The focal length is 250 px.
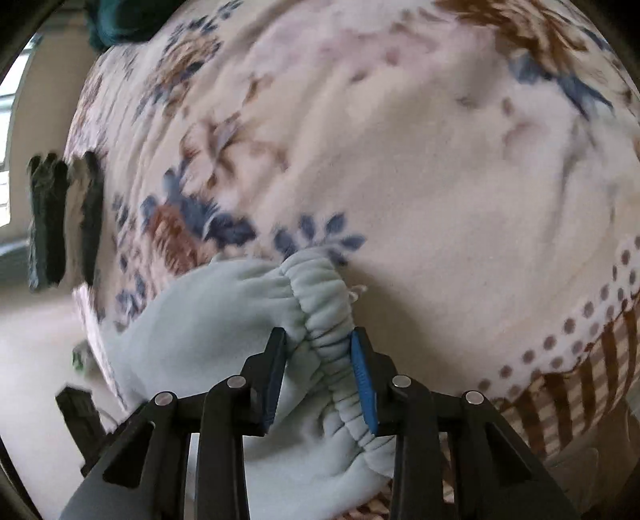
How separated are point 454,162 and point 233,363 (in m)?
0.16

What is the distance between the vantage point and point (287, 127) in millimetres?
139

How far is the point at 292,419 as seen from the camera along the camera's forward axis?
0.12m

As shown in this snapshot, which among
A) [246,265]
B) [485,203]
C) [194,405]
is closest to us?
[194,405]

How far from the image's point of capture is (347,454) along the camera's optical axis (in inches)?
4.07

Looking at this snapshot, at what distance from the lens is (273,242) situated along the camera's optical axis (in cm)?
15.2

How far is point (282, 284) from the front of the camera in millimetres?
125

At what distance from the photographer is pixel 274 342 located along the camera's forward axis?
102 millimetres

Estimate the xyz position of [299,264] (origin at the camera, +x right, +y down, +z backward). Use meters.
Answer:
(-0.009, -0.003, -0.126)

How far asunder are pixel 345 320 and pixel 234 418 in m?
0.07

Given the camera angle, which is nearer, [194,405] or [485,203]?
[194,405]

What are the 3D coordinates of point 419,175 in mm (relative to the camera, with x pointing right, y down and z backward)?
(52, -49, -111)

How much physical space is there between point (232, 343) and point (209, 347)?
0.055ft

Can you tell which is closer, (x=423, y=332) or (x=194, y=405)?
(x=194, y=405)

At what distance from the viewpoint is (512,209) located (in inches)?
3.62

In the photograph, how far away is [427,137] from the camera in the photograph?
4.13 inches

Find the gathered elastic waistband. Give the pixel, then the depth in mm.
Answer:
(324, 312), 113 mm
